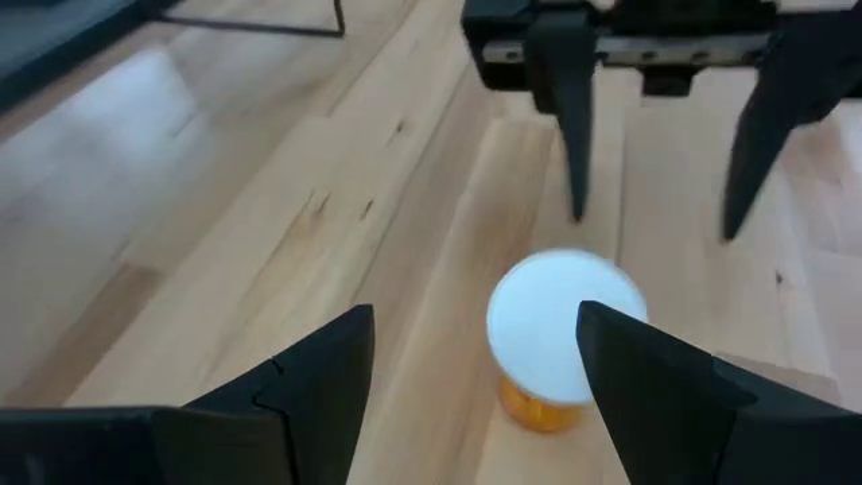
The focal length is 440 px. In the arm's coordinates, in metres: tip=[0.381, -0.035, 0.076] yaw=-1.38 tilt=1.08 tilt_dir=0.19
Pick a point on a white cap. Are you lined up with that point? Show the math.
White cap: at (566, 324)
Going straight down, the gripper lands at: (462, 436)
Gap right in the picture ≈ 0.028 m
Gap up in the picture ≈ 0.009 m
Picture right, in the arm's axes = (cos(yaw), sin(yaw)) = (cos(-1.38), sin(-1.38)) = (0.190, -0.982)
Picture up, in the arm's axes = (-sin(yaw), cos(yaw)) = (0.982, 0.190)
Move = gap right · picture right + gap up · picture up = 0.028 · (0.190, -0.982) + 0.009 · (0.982, 0.190) = (0.014, -0.026) m
Target = tip + move = (0.381, -0.035) + (0.014, -0.026) = (0.395, -0.061) m
Distance to move = √(0.014² + (-0.026)²) = 0.030 m
Lined up (within 0.02 m)? 0.030 ≥ 0.02, so no
